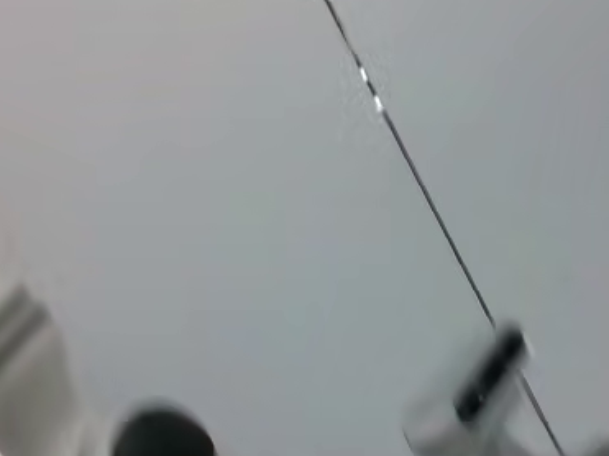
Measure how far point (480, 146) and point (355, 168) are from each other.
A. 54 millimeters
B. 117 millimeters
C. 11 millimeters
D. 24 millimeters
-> B
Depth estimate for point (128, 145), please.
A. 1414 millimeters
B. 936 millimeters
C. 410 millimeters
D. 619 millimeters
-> B
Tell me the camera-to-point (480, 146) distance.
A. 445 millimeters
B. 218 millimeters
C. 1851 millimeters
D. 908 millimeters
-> D
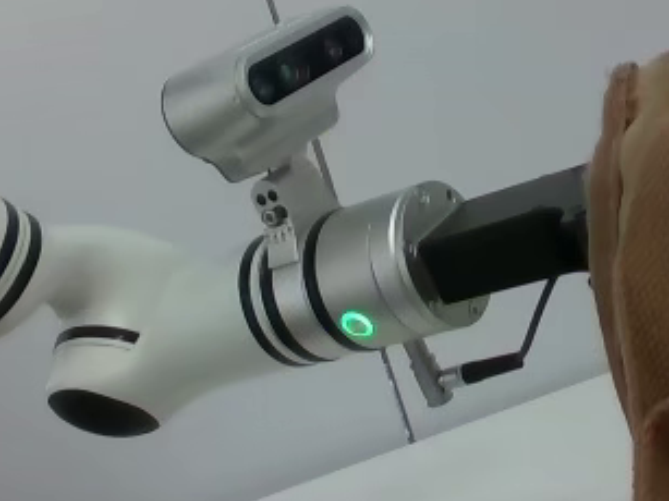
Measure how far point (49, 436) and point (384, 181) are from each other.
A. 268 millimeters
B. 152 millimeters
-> A
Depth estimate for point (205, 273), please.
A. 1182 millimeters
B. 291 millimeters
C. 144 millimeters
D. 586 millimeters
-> D
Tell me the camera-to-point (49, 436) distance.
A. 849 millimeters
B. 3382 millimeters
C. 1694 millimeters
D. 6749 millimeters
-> A
